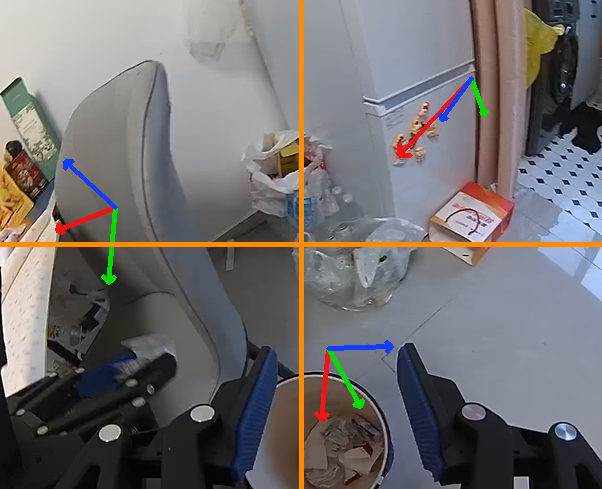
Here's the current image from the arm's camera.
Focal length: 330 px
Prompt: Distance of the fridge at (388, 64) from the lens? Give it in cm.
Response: About 65.5 centimetres

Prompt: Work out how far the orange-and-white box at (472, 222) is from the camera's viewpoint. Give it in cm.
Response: About 96.8 centimetres

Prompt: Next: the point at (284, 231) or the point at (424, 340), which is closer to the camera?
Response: The point at (424, 340)

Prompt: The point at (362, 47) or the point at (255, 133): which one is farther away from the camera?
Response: The point at (255, 133)

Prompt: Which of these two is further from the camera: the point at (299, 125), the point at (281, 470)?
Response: The point at (299, 125)

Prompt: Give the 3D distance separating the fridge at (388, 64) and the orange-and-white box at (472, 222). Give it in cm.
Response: About 59.7 centimetres

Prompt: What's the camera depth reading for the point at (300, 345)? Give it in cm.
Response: About 98.9 centimetres

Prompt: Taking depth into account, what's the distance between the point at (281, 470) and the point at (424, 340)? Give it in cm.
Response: About 56.8 centimetres

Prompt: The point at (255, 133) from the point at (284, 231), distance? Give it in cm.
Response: About 39.6 centimetres

